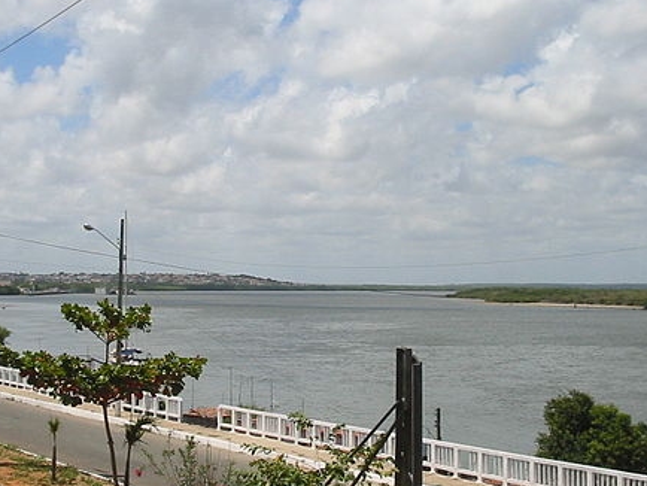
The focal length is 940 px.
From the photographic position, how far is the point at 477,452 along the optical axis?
18.9 metres

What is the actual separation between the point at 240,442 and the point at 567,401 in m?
9.26

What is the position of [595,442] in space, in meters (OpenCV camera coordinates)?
(7.19, 5.27, 24.78)

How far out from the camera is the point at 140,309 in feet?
51.2

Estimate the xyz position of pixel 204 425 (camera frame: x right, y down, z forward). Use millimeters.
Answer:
(-3787, 5836, 29707)

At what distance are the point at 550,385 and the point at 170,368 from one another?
47.7m

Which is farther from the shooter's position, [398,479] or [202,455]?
[202,455]

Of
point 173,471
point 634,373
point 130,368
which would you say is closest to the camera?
point 130,368

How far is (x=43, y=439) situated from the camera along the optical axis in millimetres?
23681

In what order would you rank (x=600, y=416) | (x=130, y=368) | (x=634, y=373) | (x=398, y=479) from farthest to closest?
(x=634, y=373) > (x=600, y=416) > (x=130, y=368) > (x=398, y=479)

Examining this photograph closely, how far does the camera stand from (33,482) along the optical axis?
1669cm

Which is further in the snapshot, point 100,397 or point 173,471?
point 173,471

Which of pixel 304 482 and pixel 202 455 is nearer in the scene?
pixel 304 482

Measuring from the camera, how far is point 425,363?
242 ft

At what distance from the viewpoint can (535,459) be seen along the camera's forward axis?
17.5 m

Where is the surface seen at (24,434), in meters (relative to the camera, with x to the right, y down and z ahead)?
(-7.87, 5.05, 24.40)

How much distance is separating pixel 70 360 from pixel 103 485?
3495 millimetres

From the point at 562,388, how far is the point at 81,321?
154 ft

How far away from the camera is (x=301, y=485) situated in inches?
447

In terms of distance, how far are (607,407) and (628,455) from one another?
2123 millimetres

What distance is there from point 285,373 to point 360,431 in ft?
146

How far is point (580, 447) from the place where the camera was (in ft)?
83.0

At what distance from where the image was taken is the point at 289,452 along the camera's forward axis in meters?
22.1
